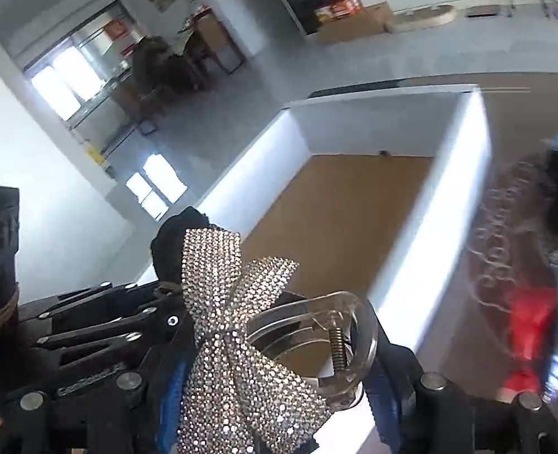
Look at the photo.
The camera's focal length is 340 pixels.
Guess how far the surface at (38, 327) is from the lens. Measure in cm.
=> 13.8 cm
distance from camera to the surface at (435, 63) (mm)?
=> 1727 mm
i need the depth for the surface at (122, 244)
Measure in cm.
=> 216.1 cm
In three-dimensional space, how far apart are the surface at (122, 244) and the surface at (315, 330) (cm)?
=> 231.0 cm
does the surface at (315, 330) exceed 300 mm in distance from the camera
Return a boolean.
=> False
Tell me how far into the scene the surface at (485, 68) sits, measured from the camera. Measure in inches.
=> 55.9 in
